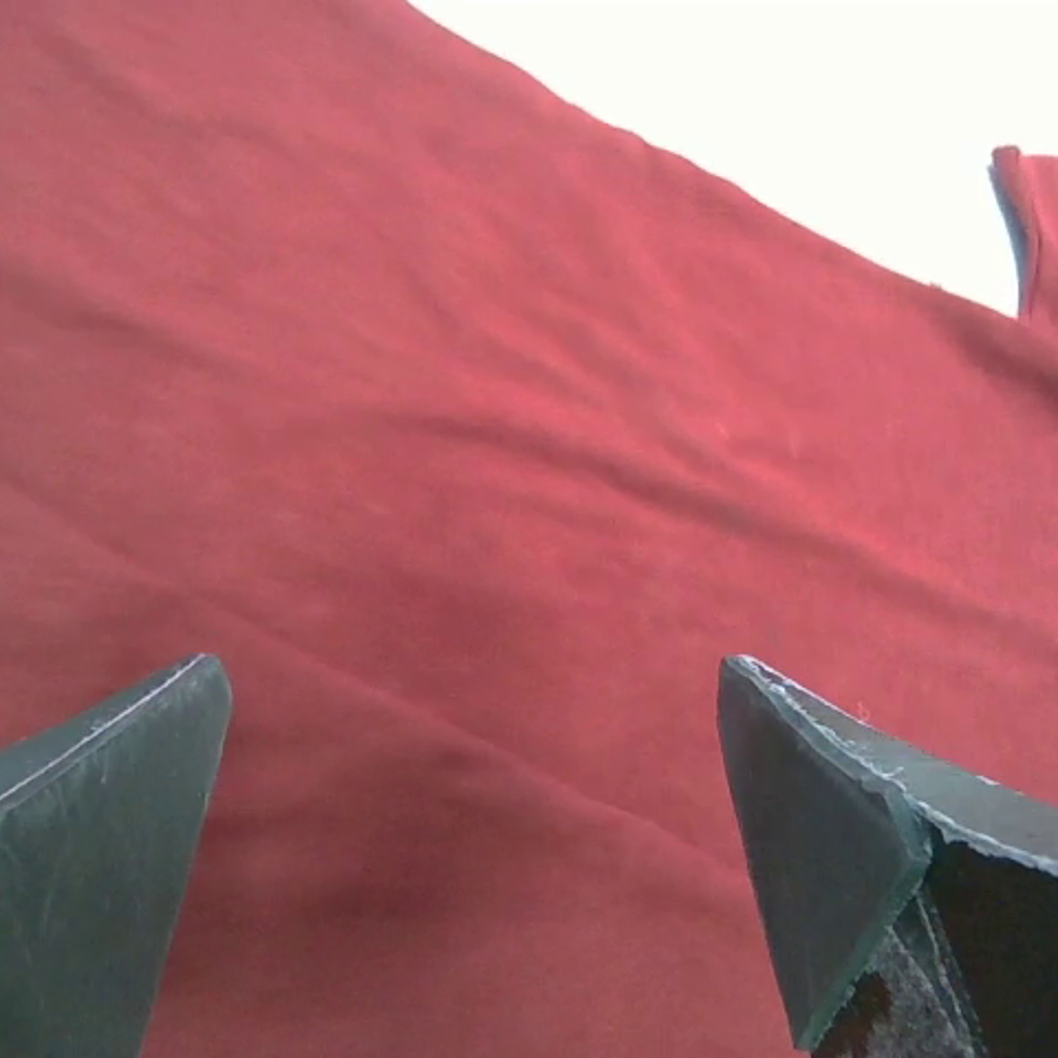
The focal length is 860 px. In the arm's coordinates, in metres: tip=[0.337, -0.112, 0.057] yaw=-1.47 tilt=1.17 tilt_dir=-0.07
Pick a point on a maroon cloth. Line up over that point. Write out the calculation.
Maroon cloth: pixel (254, 331)
Going straight down, the gripper lands at: (398, 703)
Gap right in the image ≈ -0.038 m
Gap up in the image ≈ 0.083 m
Image right, in the arm's axes = (cos(yaw), sin(yaw)) = (cos(-1.47), sin(-1.47)) = (0.101, -0.995)
Image up, in the arm's axes = (-sin(yaw), cos(yaw)) = (0.995, 0.101)
Move = gap right × image right + gap up × image up = -0.038 × (0.101, -0.995) + 0.083 × (0.995, 0.101) = (0.079, 0.046) m
New position = tip + move = (0.337, -0.112) + (0.079, 0.046) = (0.416, -0.066) m
Length of the move = √(0.079² + 0.046²) = 0.091 m
Lined up before moving (within 0.02 m)? 0.091 ≥ 0.02, so no
